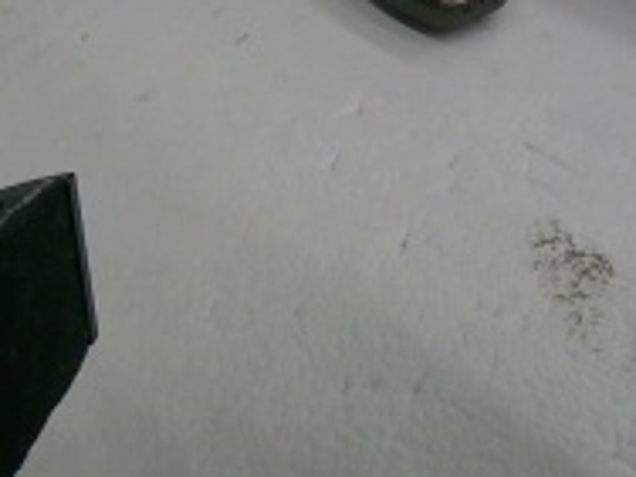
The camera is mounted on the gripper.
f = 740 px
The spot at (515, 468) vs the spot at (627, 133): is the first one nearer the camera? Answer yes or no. Yes.
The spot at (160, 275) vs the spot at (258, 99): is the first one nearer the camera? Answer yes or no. Yes.
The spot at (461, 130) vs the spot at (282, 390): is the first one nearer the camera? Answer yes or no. No.
